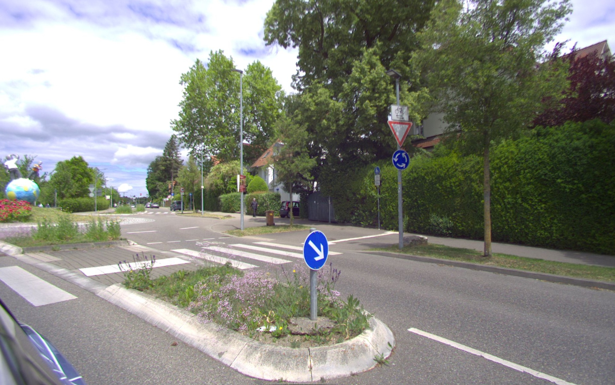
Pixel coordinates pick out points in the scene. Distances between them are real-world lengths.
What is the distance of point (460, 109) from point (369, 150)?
1100 cm

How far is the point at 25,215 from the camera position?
19287mm

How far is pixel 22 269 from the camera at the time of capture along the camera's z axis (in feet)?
22.9

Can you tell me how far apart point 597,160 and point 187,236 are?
14.5 meters

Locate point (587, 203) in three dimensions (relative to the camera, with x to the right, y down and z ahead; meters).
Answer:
(8.17, 0.33, 9.16)

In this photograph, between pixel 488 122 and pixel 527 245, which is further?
pixel 527 245

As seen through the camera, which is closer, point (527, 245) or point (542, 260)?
point (542, 260)

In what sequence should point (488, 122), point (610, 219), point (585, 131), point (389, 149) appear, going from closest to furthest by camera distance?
point (488, 122), point (610, 219), point (585, 131), point (389, 149)

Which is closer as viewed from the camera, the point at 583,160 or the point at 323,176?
the point at 583,160

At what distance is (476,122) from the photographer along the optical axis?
303 inches

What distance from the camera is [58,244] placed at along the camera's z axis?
9941 millimetres

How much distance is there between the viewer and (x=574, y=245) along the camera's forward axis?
30.8 feet

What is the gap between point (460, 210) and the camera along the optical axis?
41.4ft

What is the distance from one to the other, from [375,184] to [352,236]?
164 inches

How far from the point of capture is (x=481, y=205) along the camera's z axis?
1179 cm

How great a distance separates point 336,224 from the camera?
2085cm

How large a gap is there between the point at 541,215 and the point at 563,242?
37.6 inches

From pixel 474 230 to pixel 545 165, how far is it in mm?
3211

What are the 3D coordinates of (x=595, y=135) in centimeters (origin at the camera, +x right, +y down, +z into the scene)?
(855, -158, 932)

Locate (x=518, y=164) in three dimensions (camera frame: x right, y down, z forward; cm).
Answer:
(724, -87, 1074)

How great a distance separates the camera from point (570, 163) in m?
9.49

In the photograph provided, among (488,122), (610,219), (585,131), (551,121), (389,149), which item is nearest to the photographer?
(488,122)

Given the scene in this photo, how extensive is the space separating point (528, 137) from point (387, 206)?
681cm
